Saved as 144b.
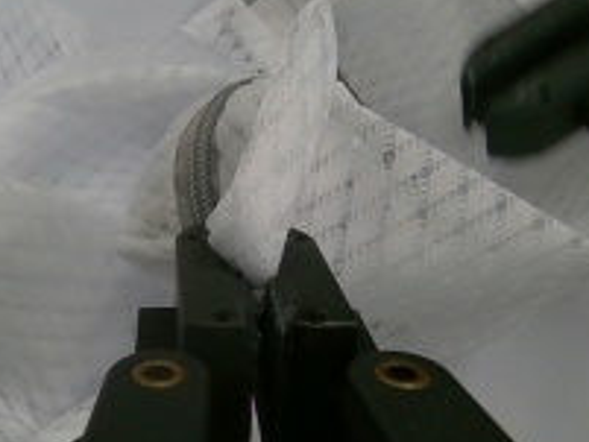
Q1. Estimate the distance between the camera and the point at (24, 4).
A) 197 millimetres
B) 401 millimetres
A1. A

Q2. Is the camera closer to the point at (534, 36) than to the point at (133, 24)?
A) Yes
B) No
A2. A

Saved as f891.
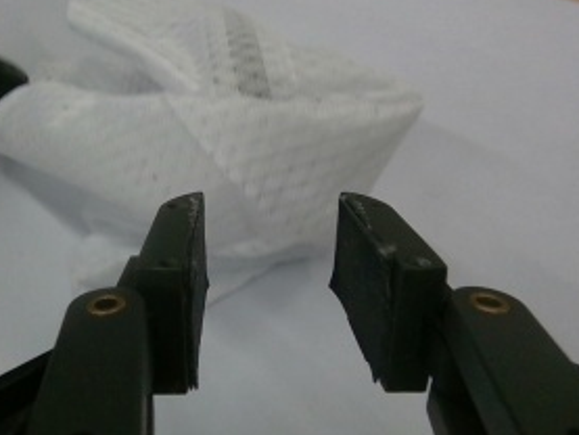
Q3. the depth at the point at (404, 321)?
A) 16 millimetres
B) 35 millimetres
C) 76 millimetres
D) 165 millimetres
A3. C

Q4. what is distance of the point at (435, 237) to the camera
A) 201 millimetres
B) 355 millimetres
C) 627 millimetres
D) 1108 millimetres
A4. A

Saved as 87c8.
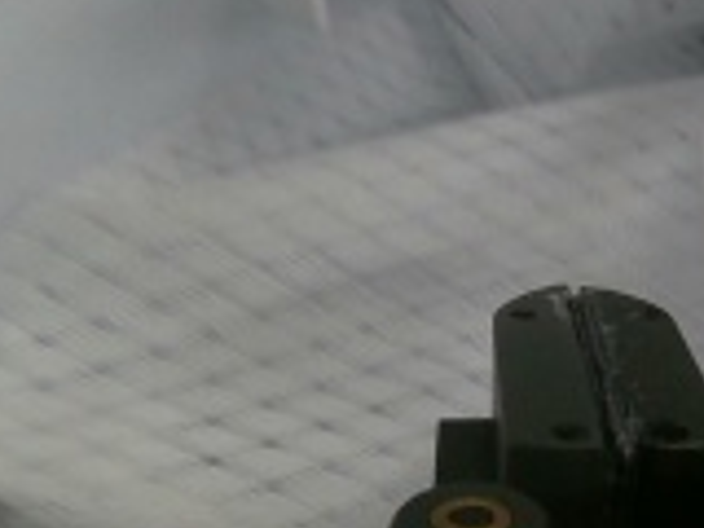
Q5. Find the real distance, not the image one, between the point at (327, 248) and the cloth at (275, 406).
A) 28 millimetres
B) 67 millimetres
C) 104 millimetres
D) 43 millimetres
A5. A

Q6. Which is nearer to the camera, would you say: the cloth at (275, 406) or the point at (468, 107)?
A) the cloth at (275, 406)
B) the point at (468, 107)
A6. A

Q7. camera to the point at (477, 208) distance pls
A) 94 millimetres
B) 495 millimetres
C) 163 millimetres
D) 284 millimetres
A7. C

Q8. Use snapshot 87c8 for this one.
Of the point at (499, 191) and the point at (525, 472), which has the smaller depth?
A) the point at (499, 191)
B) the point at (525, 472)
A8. B

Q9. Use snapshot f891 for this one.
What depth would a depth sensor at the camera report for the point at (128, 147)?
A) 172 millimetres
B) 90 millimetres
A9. A

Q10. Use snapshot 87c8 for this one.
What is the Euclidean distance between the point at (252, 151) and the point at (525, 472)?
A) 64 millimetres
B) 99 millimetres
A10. B

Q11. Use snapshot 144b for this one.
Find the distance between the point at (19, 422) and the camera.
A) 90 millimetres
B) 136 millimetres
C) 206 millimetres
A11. B

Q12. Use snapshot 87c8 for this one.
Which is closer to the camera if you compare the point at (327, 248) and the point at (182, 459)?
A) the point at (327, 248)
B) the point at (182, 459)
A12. B

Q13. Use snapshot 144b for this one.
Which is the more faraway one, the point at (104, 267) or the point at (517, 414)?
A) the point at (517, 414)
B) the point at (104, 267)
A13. A

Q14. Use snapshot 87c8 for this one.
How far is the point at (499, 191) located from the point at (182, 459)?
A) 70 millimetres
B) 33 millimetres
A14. A

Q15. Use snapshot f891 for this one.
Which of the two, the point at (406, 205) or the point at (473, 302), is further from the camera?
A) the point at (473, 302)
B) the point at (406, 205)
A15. B

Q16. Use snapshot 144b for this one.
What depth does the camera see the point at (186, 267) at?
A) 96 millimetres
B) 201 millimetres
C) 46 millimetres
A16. A

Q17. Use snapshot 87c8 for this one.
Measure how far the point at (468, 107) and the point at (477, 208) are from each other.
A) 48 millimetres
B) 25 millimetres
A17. B

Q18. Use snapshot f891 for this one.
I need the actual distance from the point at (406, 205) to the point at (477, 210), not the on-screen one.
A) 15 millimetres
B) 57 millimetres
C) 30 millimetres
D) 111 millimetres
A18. C

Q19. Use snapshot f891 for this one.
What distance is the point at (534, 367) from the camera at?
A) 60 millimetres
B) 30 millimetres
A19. A

